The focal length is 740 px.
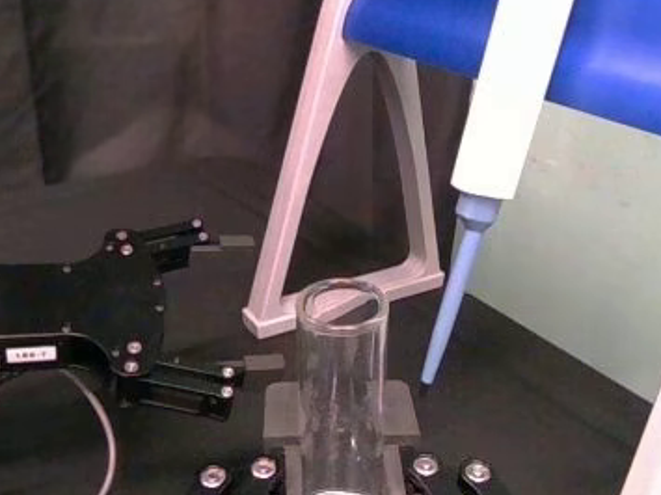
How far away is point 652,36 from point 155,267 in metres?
0.24

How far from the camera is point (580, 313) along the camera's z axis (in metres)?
0.88

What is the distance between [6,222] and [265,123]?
0.32 m

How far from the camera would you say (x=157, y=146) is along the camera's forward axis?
807 mm

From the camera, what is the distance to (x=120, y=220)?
26.80 inches

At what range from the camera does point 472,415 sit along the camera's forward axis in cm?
45.6

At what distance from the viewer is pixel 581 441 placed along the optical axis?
17.22 inches

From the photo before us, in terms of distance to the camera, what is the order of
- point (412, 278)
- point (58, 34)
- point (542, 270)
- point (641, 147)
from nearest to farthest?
point (412, 278), point (58, 34), point (641, 147), point (542, 270)

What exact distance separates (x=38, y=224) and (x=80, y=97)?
147 mm

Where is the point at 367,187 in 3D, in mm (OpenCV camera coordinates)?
(46, -77, 920)

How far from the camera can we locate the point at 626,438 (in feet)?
1.45

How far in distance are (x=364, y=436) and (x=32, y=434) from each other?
12.95 inches

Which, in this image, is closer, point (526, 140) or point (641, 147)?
point (526, 140)

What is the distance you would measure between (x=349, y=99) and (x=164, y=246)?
0.53m

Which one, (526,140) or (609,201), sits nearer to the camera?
(526,140)

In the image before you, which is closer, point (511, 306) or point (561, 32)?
point (561, 32)

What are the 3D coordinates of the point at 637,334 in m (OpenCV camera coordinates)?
(0.328, 0.091, 0.820)

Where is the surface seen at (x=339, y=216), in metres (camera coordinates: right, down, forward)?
(0.008, -0.030, 0.704)

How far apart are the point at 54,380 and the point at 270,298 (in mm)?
150

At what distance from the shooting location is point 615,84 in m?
0.30

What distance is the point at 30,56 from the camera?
2.211ft

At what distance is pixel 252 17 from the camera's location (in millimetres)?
780

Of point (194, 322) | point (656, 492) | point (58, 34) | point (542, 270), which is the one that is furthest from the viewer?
point (542, 270)
